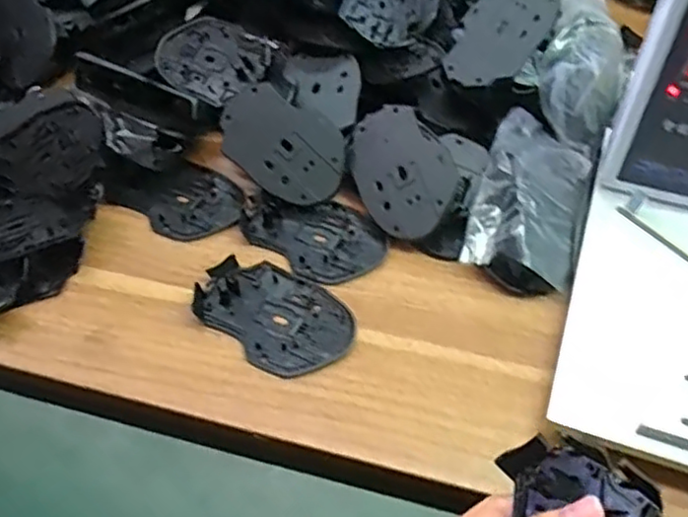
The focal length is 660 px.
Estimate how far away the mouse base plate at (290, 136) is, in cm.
53.8
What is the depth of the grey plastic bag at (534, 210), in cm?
50.2
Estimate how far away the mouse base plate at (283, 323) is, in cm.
47.0
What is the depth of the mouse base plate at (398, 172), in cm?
51.5
